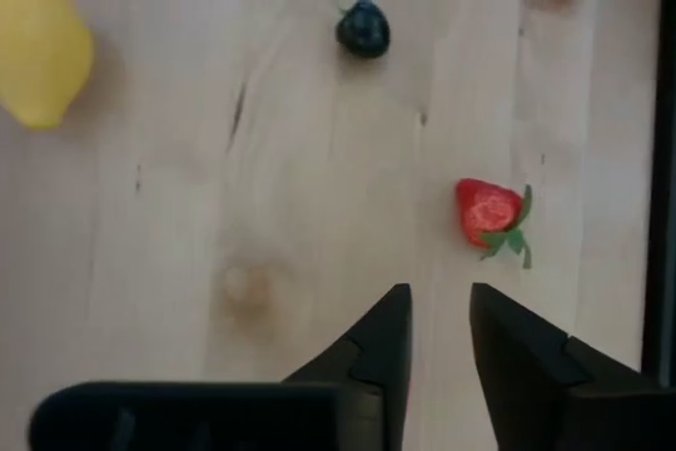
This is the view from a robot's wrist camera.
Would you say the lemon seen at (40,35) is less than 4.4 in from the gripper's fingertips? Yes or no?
No
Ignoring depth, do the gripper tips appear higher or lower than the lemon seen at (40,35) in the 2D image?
Lower
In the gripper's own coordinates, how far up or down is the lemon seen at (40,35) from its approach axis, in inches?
Up by 2.8 in
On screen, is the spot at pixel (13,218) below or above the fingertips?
Above
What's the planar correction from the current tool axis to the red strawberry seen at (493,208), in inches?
Right by 1.4 in, then up by 0.1 in
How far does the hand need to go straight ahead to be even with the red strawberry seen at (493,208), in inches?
3.1 in
